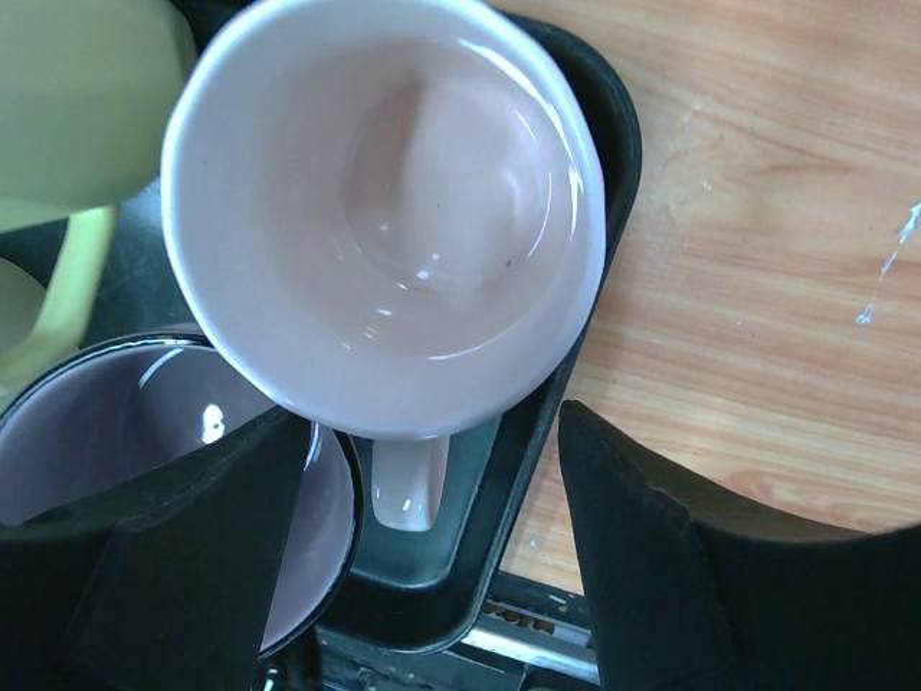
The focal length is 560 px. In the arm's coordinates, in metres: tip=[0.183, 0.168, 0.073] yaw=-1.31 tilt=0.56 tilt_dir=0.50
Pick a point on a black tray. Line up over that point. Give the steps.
Black tray: pixel (413, 590)
Where the gripper would land: (463, 342)
Gap right in the image ≈ -0.022 m
Gap up in the image ≈ -0.116 m
Image right, in the arm's axes = (cos(yaw), sin(yaw)) = (cos(-1.31), sin(-1.31)) = (0.258, -0.966)
Image up, in the arm's axes = (-sin(yaw), cos(yaw)) = (0.966, 0.258)
Move = gap right · image right + gap up · image up = -0.022 · (0.258, -0.966) + (-0.116) · (0.966, 0.258) = (-0.118, -0.009) m
Goal = tip + move = (0.183, 0.168) + (-0.118, -0.009) = (0.065, 0.159) m
Length of the move = √((-0.118)² + (-0.009)²) = 0.118 m
Lined up before moving (within 0.02 m)? 0.118 ≥ 0.02, so no
